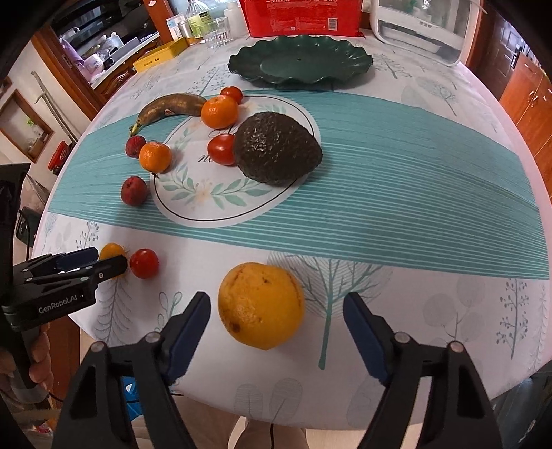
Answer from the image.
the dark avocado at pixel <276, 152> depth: 0.144 m
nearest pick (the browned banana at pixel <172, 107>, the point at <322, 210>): The point at <322, 210>
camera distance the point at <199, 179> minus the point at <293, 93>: -0.033 m
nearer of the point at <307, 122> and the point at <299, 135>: The point at <299, 135>
